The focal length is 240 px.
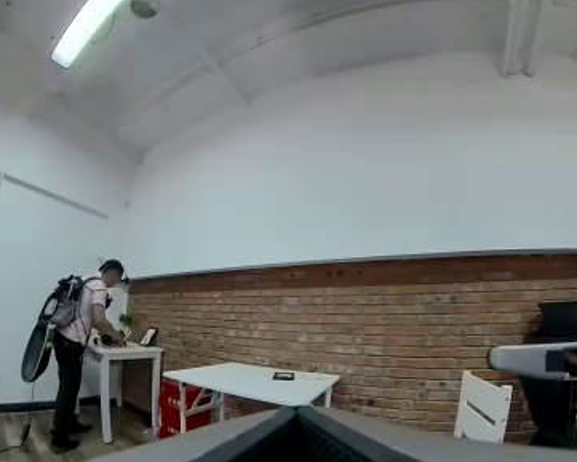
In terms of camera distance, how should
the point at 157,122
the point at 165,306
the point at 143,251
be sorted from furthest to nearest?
1. the point at 157,122
2. the point at 143,251
3. the point at 165,306

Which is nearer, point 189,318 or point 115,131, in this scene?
point 189,318

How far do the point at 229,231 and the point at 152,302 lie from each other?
118.8 centimetres

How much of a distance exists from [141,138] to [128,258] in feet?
4.903

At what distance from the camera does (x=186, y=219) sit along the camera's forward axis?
6.730 feet

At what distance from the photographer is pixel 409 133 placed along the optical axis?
1438 mm

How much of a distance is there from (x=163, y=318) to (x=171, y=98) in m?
2.168

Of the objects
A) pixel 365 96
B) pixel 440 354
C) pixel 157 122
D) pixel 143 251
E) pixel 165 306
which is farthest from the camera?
pixel 157 122

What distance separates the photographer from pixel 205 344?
167.0 centimetres

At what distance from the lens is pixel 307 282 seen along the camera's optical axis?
1510 mm

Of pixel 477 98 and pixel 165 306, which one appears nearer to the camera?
pixel 477 98

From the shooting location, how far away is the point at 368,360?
1166 mm

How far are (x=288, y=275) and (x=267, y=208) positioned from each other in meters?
0.487

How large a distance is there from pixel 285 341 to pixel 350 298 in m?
0.503

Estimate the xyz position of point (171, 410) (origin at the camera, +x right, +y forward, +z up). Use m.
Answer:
(-0.890, 1.365, -1.290)

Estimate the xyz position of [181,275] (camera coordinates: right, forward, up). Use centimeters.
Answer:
(-95.7, 201.5, -37.4)

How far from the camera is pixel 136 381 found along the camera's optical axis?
188.2 cm

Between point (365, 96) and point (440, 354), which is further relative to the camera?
point (365, 96)

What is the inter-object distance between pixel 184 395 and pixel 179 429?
60.9cm

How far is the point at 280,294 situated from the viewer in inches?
61.32

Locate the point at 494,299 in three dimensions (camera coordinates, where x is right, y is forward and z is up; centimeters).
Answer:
(109.9, 100.7, -31.4)

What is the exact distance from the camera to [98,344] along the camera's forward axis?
1575 mm

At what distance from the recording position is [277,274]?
1.629m
